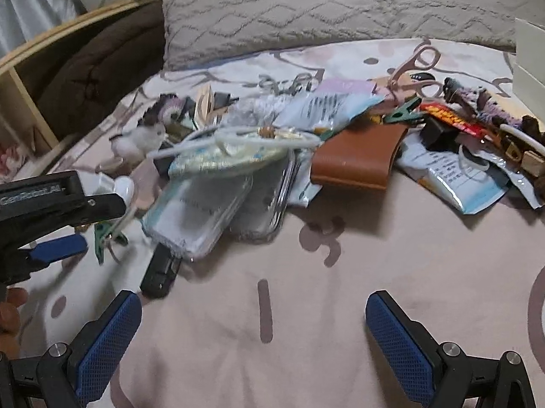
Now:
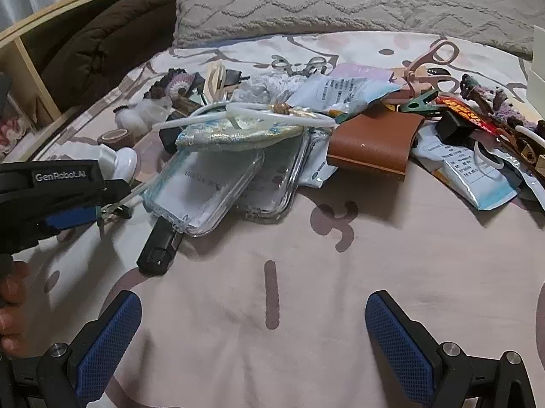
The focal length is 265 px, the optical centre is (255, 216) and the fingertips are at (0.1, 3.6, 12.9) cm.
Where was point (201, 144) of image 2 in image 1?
[192, 173]
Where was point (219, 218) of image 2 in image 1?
[214, 241]
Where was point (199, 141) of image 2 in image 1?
[189, 170]
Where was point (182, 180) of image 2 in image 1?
[177, 207]
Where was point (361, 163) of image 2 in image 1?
[343, 181]
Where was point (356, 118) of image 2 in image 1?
[340, 135]
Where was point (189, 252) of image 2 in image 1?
[188, 274]
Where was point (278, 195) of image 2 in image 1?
[268, 215]
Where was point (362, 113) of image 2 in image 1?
[346, 129]
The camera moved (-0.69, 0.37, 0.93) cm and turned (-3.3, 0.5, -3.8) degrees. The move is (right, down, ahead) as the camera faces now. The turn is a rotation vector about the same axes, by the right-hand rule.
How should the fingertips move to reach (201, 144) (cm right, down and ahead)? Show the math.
In image 1: (192, 173)
Lens distortion: small
Without the rotation = (192, 173) rotated by (3.3, -0.5, 3.8) degrees = (192, 153)
Disparity in x = 192 - 201 = -9 px, too small to triangulate
Estimated depth ≈ 14.6 cm
Right of the camera ≈ -3.1 cm
Down from the camera ≈ -4.2 cm
From the fingertips = (right, down, depth) - fingertips = (-3.1, -4.2, 14.6) - (0.1, 3.6, 12.9) = (-3.2, -7.8, 1.7) cm
Between the fingers? no
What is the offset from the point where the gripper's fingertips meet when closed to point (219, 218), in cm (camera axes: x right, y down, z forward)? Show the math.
In image 1: (214, 241)
Lens distortion: small
Without the rotation = (214, 241) rotated by (3.3, -0.5, 3.8) degrees = (211, 223)
Disparity in x = 211 - 219 = -8 px, too small to triangulate
Estimated depth ≈ 15.3 cm
Right of the camera = (x - centre x) * depth / focal length = (219 - 255) * 15.3 / 265 = -2.1 cm
Down from the camera = (y - centre y) * depth / focal length = (218 - 216) * 15.3 / 265 = 0.1 cm
From the fingertips = (right, down, depth) - fingertips = (-2.1, 0.1, 15.3) - (0.1, 3.6, 12.9) = (-2.2, -3.5, 2.4) cm
Between the fingers? no
